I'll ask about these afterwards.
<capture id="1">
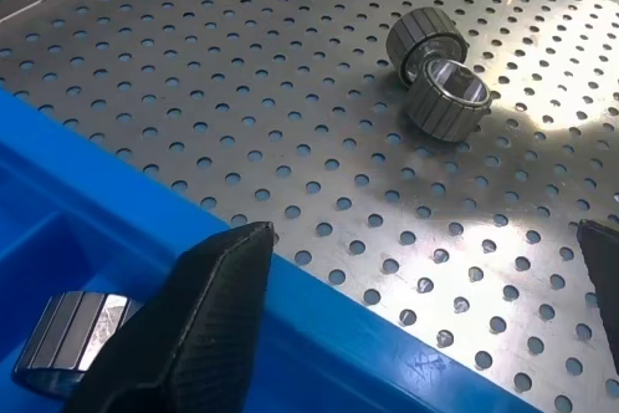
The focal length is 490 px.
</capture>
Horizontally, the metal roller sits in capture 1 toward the right.
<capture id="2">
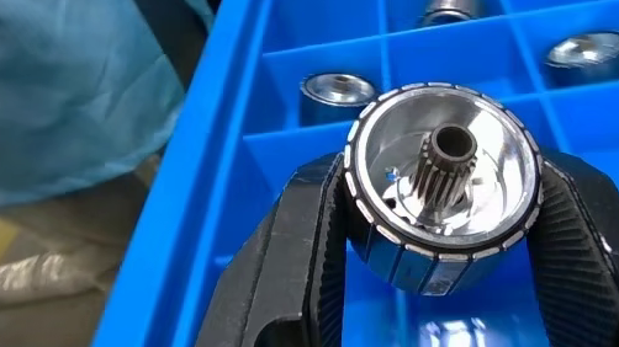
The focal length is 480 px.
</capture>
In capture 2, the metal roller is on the right.
